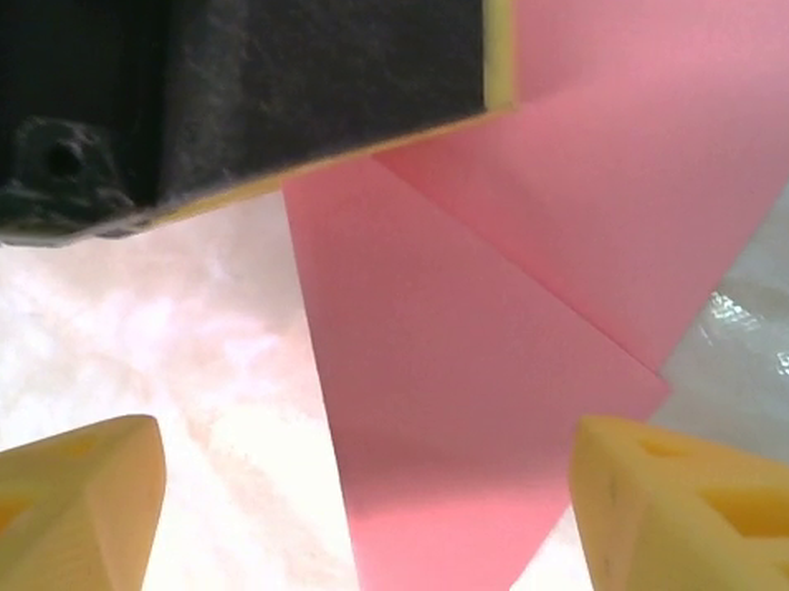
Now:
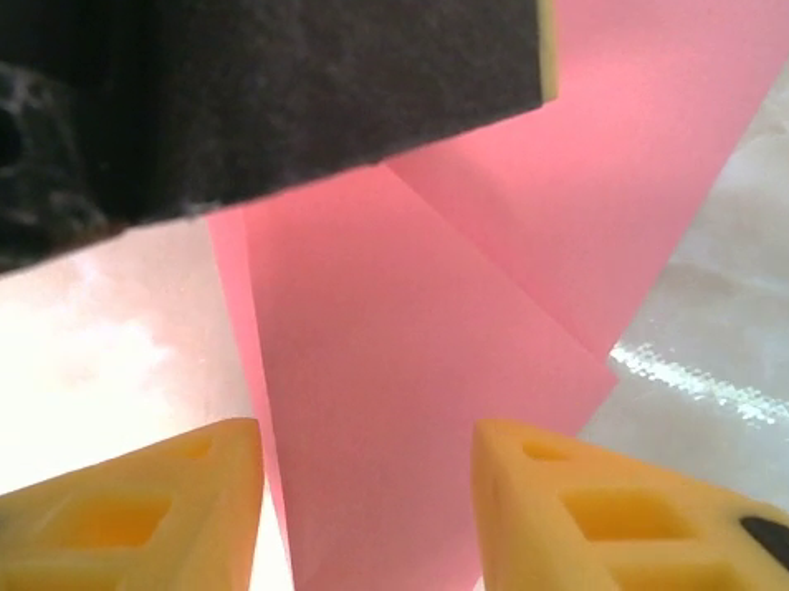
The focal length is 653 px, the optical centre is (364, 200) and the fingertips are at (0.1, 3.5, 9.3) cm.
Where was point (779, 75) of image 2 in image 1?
out of view
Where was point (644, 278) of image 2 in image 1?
[696, 291]
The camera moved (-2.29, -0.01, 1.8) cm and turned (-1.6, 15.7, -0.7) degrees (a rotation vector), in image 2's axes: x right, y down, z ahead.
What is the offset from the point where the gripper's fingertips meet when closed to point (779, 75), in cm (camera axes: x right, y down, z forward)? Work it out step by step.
Same point in image 1: out of view, so can't triangulate
Depth ≈ 12.0 cm
Right of the camera = (x − centre x) × depth ÷ focal length = (779 − 364) × 12.0 ÷ 653 = 7.6 cm
Down from the camera = (y − centre y) × depth ÷ focal length = (75 − 200) × 12.0 ÷ 653 = -2.3 cm
Offset = (right, down, depth) − fingertips = (7.6, -2.3, 12.0) − (0.1, 3.5, 9.3) = (7.5, -5.8, 2.7) cm
Between the fingers? no
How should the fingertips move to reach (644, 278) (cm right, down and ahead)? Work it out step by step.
Same point in image 1: (696, 291)
Lens distortion: small
With the camera's turn undone = (696, 291) rotated by (1.6, -15.7, 0.7) degrees = (492, 268)
Disparity in x = 492 − 644 = -152 px
Pixels from centre = 492 − 364 = 128 px
Depth = (focal length × move right − pixels from centre × move ahead) ÷ disparity = (653 × (-2.29) − 128 × 1.8) ÷ (-152) = (-1495.37 − 230.4) ÷ (-152) = -1725.77 ÷ (-152) = 11.4 cm
Right of the camera = (x − centre x) × depth ÷ focal length = (644 − 364) × 11.4 ÷ 653 = 4.9 cm
Down from the camera = (y − centre y) × depth ÷ focal length = (278 − 200) × 11.4 ÷ 653 = 1.4 cm
Offset = (right, down, depth) − fingertips = (4.9, 1.4, 11.4) − (0.1, 3.5, 9.3) = (4.8, -2.1, 2.1) cm
Between the fingers? no
